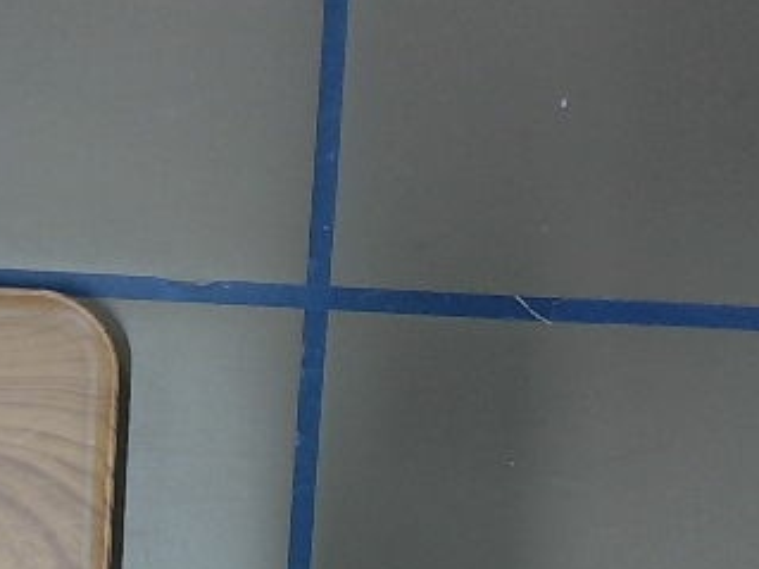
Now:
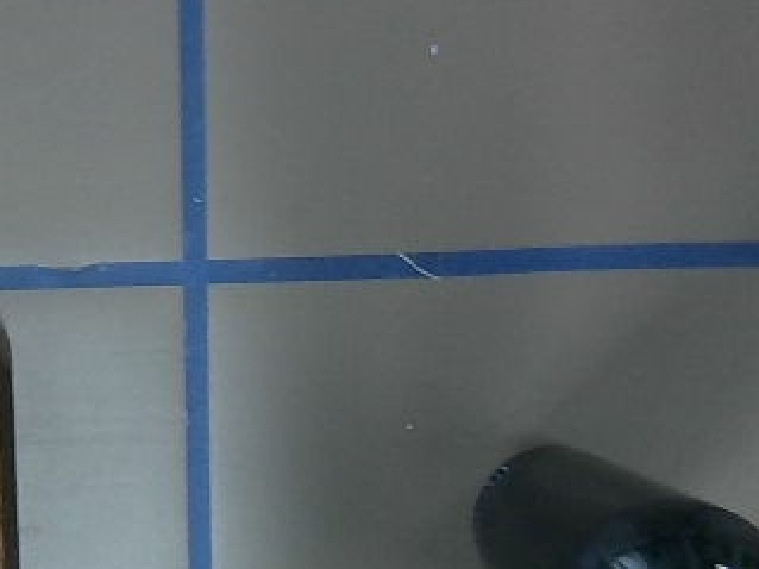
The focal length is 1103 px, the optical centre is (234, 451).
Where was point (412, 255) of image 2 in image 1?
[527, 299]
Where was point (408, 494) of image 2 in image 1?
[503, 527]
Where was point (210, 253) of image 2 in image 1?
[333, 280]
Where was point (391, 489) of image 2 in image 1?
[487, 521]
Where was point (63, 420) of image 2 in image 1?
[176, 430]
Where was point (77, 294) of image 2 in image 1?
[202, 309]
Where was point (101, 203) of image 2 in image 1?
[233, 224]
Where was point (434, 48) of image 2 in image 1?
[566, 104]
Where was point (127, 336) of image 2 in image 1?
[246, 355]
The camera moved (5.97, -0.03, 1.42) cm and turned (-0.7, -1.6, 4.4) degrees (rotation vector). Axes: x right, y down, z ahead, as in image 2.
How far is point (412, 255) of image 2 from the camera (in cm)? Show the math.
Same point in image 1: (527, 299)
Lens distortion: small
With the camera's turn undone = (527, 299) rotated by (0.7, 1.6, -4.4) degrees = (548, 261)
Parallax in x = 548 - 412 = 136 px
Pixels from centre = 548 - 234 = 314 px
Depth = (focal length * move right - pixels from centre * move ahead) / parallax = (1103 * 5.97 - 314 * 1.42) / 136 = (6584.91 - 445.88) / 136 = 6139.03 / 136 = 45.1 cm
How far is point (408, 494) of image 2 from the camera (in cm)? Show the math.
Same point in image 1: (503, 527)
Lens distortion: small
With the camera's turn undone = (503, 527) rotated by (0.7, 1.6, -4.4) degrees = (540, 492)
Parallax in x = 540 - 408 = 132 px
Pixels from centre = 540 - 234 = 306 px
Depth = (focal length * move right - pixels from centre * move ahead) / parallax = (1103 * 5.97 - 306 * 1.42) / 132 = (6584.91 - 434.52) / 132 = 6150.39 / 132 = 46.6 cm
